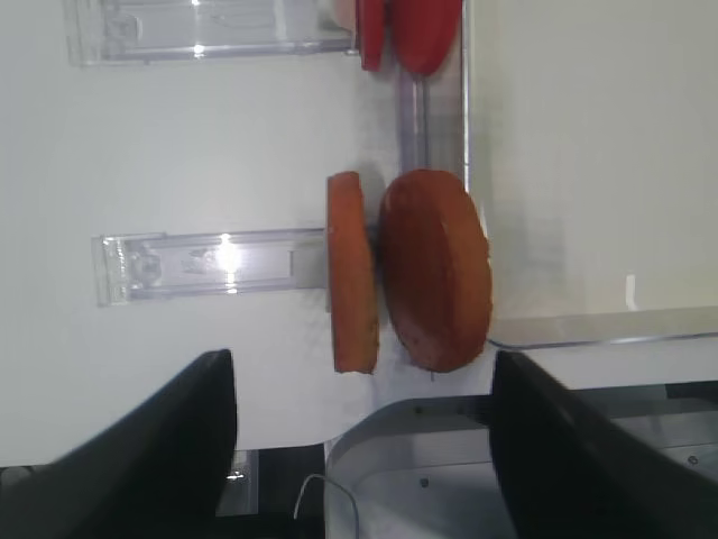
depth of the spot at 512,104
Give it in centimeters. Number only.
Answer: 30.4
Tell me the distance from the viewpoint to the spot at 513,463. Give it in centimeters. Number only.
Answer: 10.6
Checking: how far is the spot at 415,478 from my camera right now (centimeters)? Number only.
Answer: 56.6
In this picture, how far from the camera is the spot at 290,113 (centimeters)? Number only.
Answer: 30.0
